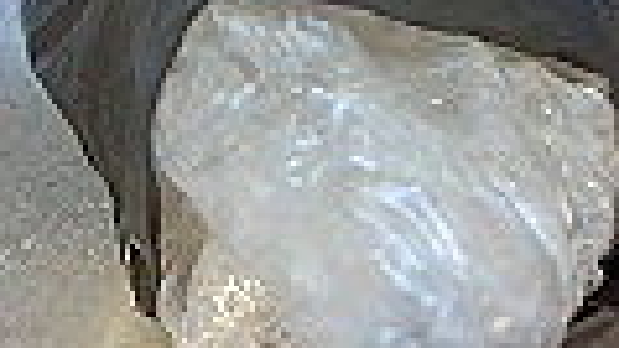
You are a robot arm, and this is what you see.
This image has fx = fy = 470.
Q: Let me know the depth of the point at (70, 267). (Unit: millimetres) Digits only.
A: 620
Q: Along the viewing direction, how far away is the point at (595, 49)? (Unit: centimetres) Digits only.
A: 47.8
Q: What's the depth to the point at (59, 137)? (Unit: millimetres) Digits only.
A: 655
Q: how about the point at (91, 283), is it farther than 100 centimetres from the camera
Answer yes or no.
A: No
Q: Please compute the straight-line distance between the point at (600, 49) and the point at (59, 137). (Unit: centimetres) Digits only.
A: 67.7
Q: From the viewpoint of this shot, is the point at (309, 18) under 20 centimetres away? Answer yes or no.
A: Yes
